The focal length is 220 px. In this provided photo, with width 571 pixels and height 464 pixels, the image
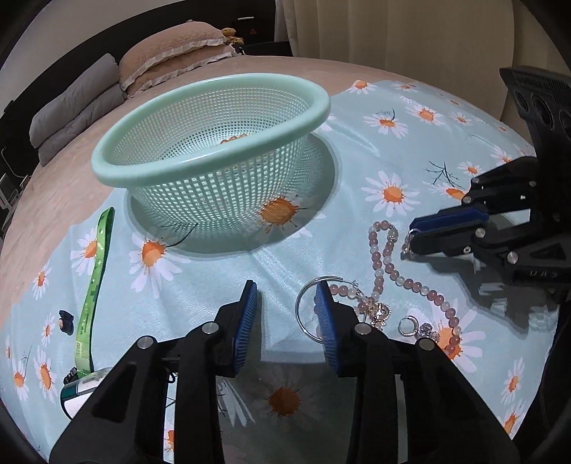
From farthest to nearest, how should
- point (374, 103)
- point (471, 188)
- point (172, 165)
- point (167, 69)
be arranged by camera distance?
point (167, 69)
point (374, 103)
point (471, 188)
point (172, 165)

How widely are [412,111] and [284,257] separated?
1.040 ft

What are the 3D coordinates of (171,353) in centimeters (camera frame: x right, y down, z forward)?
(-4.2, 4.5, 6.4)

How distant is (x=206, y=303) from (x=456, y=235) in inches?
6.20

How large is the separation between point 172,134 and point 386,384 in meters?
0.294

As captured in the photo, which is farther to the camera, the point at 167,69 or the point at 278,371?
the point at 167,69

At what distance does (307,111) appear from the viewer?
12.2 centimetres

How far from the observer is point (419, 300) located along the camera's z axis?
117 mm

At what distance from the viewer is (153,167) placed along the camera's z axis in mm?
91

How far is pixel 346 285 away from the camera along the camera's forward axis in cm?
13.2

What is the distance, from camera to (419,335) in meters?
0.102

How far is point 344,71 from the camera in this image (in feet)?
1.510

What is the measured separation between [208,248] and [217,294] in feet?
0.124

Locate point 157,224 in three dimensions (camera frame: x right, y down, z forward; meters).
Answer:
(-0.106, -0.006, 0.161)

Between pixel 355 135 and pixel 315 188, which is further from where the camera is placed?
pixel 355 135

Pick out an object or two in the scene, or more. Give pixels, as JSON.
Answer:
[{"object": "small ring earring", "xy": [407, 326]}, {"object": "pale green mesh basket", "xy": [210, 121]}, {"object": "silver hoop", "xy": [303, 314]}, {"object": "green lanyard strap", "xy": [94, 282]}]

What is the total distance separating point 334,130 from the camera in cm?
23.7

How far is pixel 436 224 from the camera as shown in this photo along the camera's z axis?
0.391ft
